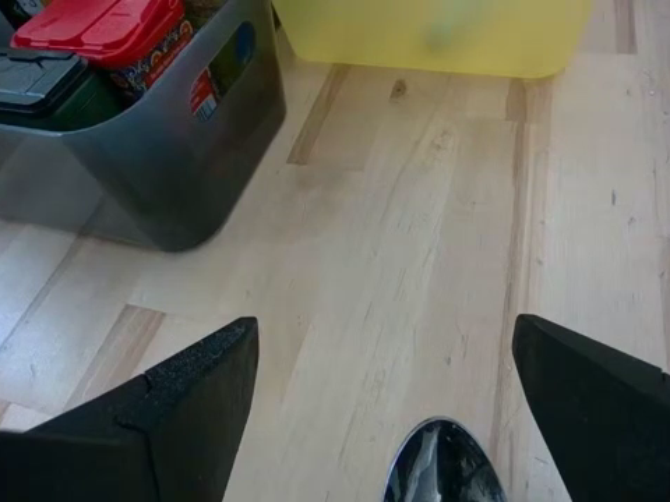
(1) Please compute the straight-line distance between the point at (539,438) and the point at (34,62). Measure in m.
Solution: about 0.229 metres
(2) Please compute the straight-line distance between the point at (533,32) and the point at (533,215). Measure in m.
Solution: about 0.106 metres
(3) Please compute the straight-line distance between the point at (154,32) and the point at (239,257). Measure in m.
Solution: about 0.098 metres
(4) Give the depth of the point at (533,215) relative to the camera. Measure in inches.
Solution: about 7.8 inches
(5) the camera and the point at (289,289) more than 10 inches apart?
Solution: no
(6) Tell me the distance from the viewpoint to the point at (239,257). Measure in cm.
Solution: about 21.2 centimetres
